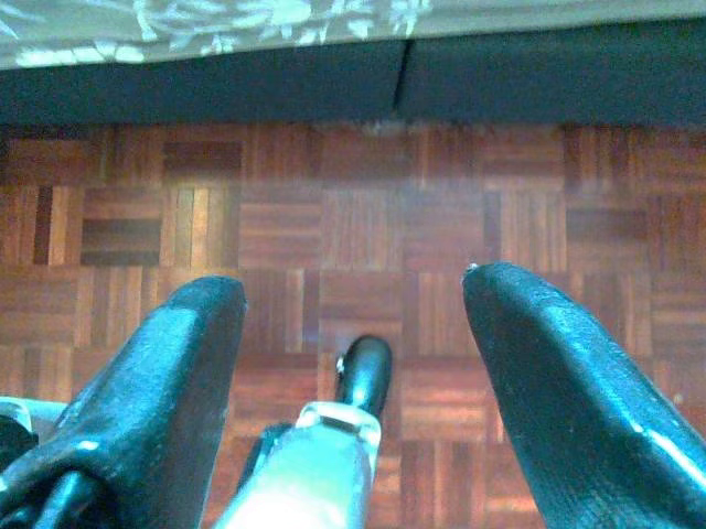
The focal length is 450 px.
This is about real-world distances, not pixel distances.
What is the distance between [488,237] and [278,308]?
1.131 feet

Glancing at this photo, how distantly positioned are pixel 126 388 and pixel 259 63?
1.721 feet

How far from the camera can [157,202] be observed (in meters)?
0.716

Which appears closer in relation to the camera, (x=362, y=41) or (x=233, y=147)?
(x=362, y=41)

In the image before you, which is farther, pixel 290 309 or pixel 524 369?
pixel 290 309

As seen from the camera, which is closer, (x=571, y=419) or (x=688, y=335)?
(x=571, y=419)

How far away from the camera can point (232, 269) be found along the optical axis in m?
0.702

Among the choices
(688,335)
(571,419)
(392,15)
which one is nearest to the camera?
(571,419)

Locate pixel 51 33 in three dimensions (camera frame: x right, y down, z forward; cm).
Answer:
(-30.7, -23.3, 45.9)

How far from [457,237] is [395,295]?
13.3 cm

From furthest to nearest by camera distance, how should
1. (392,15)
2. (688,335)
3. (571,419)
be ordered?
(688,335) → (392,15) → (571,419)

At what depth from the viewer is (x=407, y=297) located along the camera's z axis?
26.93 inches

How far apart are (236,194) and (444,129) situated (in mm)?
347

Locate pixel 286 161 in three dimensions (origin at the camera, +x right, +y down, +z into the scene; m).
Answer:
(-0.100, -0.155, 0.708)

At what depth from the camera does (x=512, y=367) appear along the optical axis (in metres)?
0.081

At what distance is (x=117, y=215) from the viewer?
71.8 cm

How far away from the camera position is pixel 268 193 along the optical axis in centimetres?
70.7

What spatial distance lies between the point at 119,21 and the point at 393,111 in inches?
14.74

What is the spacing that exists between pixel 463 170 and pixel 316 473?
56.7cm

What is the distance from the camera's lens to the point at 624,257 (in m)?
0.681

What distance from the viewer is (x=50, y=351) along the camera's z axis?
70.5 cm

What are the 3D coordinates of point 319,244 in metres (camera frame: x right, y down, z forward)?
(-0.047, -0.023, 0.697)

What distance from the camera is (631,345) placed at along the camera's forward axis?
670 mm
